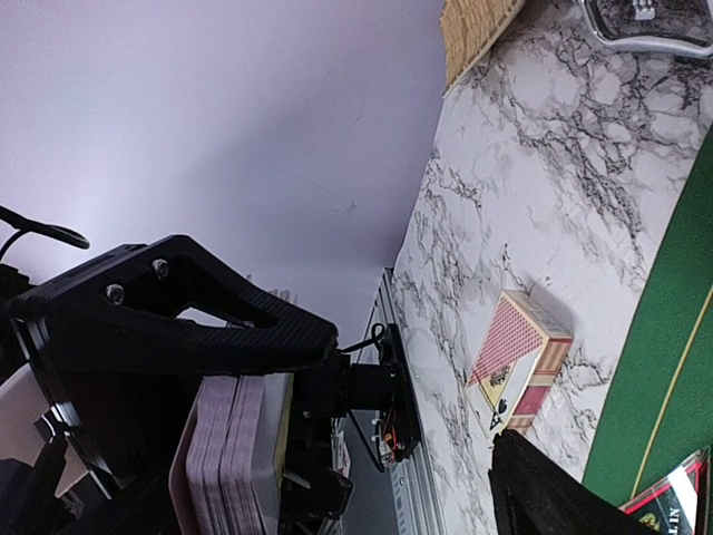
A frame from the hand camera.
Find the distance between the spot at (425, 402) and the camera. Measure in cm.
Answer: roughly 40.3 centimeters
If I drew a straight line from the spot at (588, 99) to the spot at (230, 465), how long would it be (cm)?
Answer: roughly 26.2 centimeters
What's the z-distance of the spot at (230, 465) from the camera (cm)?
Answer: roughly 6.1 centimeters
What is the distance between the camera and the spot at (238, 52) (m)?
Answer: roughly 0.437 meters
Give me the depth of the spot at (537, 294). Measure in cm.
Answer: roughly 24.0 centimeters
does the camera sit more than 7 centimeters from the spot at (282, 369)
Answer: yes
